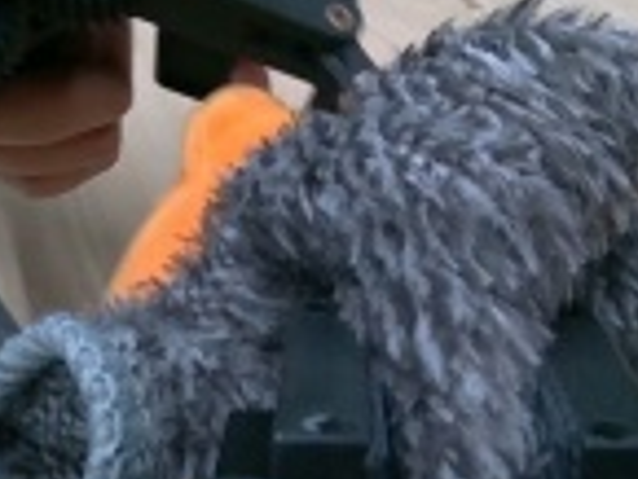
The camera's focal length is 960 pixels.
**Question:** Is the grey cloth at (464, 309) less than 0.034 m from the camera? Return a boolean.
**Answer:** False

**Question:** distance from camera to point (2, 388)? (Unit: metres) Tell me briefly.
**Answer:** The camera sees point (2, 388) at a depth of 0.099 m.

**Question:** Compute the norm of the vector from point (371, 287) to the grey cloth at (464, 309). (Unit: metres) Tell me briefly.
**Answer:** The straight-line distance between point (371, 287) and the grey cloth at (464, 309) is 0.008 m.

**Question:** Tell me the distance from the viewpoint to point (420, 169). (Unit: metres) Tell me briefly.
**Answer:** Point (420, 169) sits 0.085 m from the camera.

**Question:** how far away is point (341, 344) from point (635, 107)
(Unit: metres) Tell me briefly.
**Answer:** Taking depth into account, point (635, 107) and point (341, 344) are 0.035 m apart.

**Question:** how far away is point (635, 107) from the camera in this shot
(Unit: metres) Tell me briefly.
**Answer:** Relative to the camera, point (635, 107) sits at a depth of 0.089 m.

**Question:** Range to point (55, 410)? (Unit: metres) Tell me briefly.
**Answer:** The estimated depth of point (55, 410) from the camera is 0.099 m.

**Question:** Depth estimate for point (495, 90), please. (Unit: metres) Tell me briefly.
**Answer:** In camera coordinates, point (495, 90) has a depth of 0.090 m.

